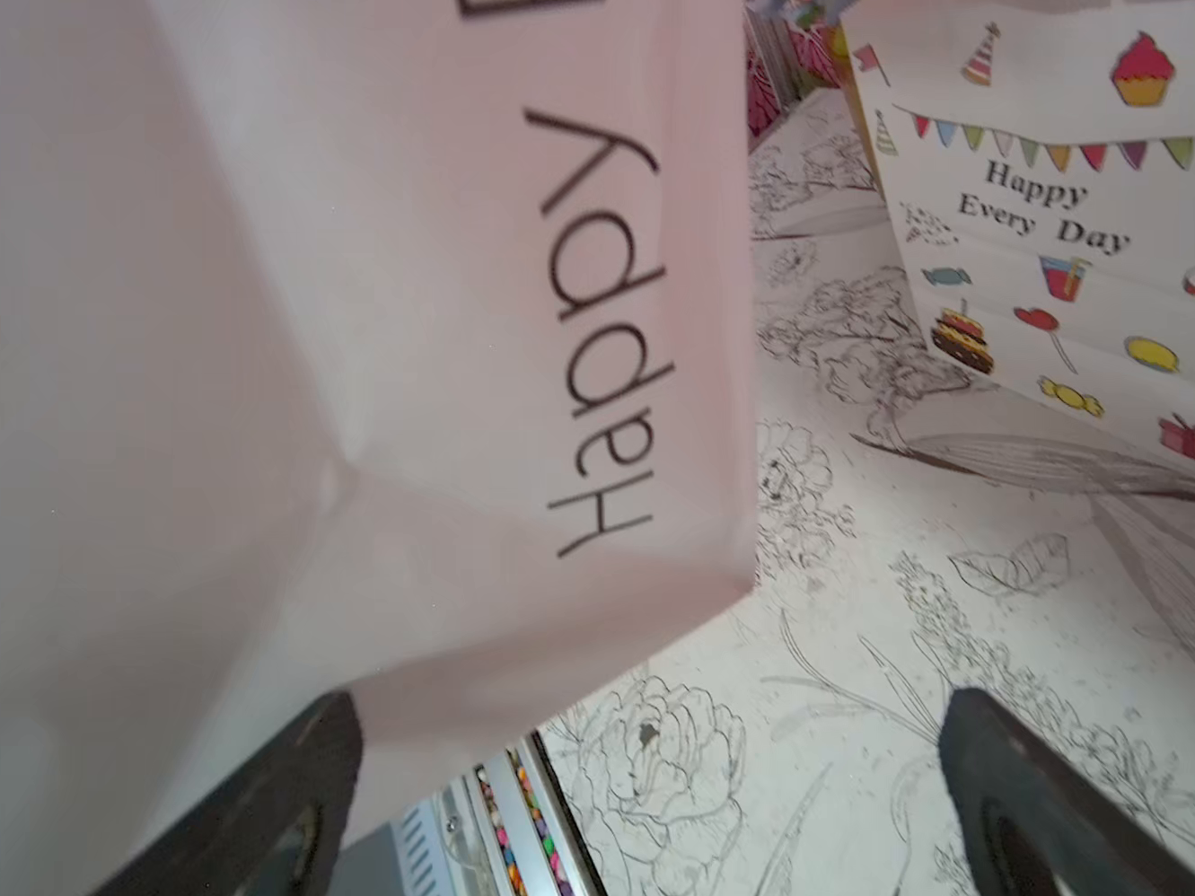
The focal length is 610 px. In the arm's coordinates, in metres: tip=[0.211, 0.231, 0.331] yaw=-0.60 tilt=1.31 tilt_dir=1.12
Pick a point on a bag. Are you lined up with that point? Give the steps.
Bag: at (1155, 108)
Going straight down, the gripper lands: below the image
Error right in the image ≈ 0.174 m
Error up in the image ≈ 0.200 m
Image right, in the arm's axes = (cos(yaw), sin(yaw)) = (cos(-0.60), sin(-0.60)) = (0.825, -0.565)
Image up, in the arm's axes = (-sin(yaw), cos(yaw)) = (0.565, 0.825)
Move = error right × image right + error up × image up = 0.174 × (0.825, -0.565) + 0.200 × (0.565, 0.825) = (0.257, 0.067) m
Target = tip + move = (0.211, 0.231) + (0.257, 0.067) = (0.468, 0.298) m
Distance to move = √(0.257² + 0.067²) = 0.266 m
Lined up (within 0.02 m)? 0.266 ≥ 0.02, so no
